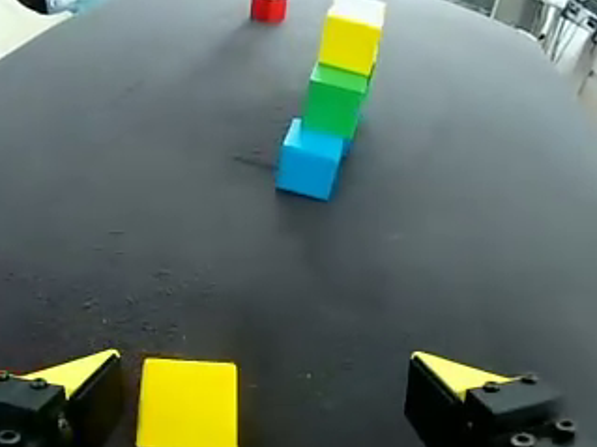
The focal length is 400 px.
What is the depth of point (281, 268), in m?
0.187
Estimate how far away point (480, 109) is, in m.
0.334
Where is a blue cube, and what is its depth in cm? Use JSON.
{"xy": [309, 159], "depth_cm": 20.4}
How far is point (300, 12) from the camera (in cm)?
45.4
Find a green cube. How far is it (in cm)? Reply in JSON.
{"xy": [334, 101], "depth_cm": 19.9}
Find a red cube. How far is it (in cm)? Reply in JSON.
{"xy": [268, 8], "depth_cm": 39.9}
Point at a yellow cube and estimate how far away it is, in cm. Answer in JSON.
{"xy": [189, 397], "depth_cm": 11.3}
